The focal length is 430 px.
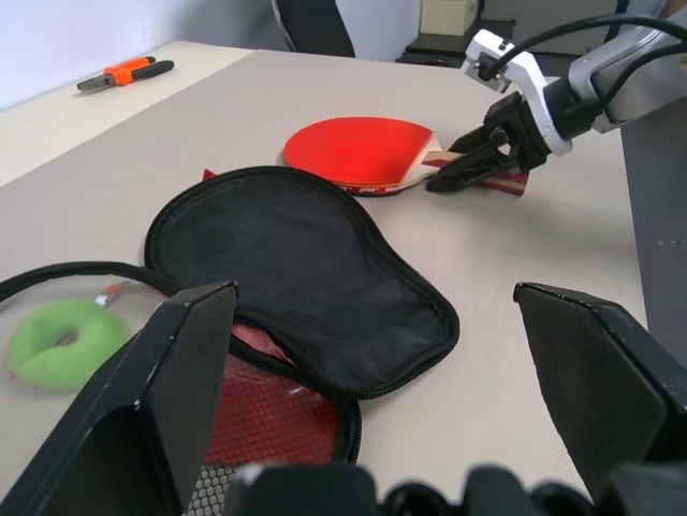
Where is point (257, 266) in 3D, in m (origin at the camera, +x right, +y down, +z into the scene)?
(-0.064, 0.004, 0.324)

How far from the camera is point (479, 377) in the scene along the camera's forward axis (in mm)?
259

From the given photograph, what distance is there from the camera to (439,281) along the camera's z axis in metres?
0.324

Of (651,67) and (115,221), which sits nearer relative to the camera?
(651,67)

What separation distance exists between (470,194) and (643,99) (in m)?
0.154

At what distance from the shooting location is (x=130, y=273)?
0.981ft

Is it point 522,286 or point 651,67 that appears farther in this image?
point 651,67

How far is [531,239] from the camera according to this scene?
1.157 feet

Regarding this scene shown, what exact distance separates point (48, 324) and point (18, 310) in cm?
3.1

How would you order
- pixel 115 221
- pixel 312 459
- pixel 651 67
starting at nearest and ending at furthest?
pixel 312 459 → pixel 651 67 → pixel 115 221

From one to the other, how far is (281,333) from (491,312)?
149mm

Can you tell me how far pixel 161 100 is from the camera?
60.7 centimetres

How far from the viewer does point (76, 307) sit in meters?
0.287

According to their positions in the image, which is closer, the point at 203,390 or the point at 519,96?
the point at 203,390

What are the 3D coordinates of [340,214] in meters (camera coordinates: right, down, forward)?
(0.000, -0.040, 0.372)

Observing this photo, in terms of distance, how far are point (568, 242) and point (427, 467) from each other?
0.745 ft

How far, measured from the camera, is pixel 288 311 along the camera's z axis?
28.4cm

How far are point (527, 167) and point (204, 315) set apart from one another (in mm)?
352

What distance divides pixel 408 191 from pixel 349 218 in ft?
0.277

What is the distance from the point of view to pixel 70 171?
452 mm

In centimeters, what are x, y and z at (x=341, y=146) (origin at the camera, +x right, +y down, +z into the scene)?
(0.1, -13.0, 48.2)

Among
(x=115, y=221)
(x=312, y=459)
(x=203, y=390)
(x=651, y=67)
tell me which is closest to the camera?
(x=203, y=390)

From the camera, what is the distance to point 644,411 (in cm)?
6.1
